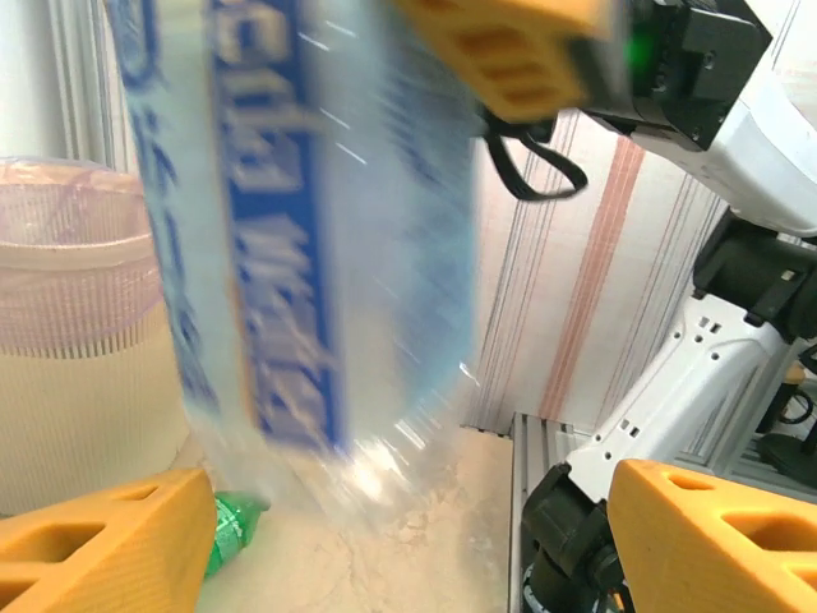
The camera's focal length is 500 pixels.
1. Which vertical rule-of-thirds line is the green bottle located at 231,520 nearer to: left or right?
Left
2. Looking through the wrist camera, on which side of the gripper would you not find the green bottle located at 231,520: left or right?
Right
